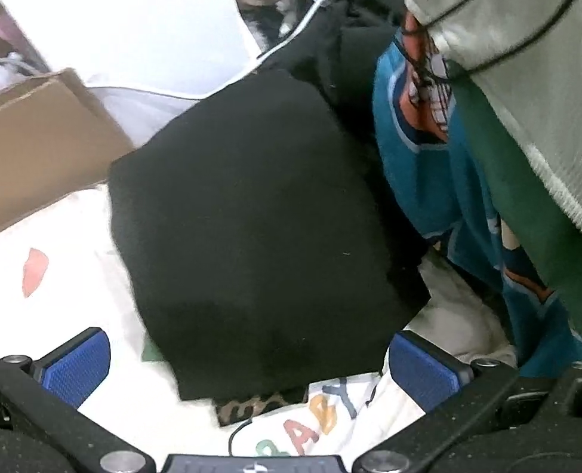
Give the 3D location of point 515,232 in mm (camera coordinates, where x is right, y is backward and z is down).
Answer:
(132, -239, -2)

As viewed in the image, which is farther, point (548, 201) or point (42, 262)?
point (42, 262)

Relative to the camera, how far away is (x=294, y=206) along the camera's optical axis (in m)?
0.469

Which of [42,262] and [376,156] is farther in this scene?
[42,262]

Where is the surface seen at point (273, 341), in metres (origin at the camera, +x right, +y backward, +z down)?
(-0.017, -0.436, 0.104)

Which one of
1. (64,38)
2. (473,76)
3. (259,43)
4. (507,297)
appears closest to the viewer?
(473,76)

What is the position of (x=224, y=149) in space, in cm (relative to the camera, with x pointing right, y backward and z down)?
(-7.5, -49.7, -9.8)

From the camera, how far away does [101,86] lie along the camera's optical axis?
1.714ft

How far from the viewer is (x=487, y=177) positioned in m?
0.251

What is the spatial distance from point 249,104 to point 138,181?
16.1 centimetres

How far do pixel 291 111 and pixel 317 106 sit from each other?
0.122 ft

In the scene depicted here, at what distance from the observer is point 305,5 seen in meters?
0.671

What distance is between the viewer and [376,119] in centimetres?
40.7

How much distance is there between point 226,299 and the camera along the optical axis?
0.436 m

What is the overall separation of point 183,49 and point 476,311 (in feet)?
1.584

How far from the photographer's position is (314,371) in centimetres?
43.9

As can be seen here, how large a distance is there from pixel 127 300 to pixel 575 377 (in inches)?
20.91

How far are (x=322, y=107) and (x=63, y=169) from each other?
373mm

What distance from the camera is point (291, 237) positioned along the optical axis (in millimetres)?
458

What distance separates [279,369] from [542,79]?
0.354 m

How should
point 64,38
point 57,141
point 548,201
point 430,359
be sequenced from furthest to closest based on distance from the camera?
point 57,141
point 64,38
point 548,201
point 430,359

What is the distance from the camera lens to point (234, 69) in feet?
1.944

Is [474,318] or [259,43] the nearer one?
[474,318]
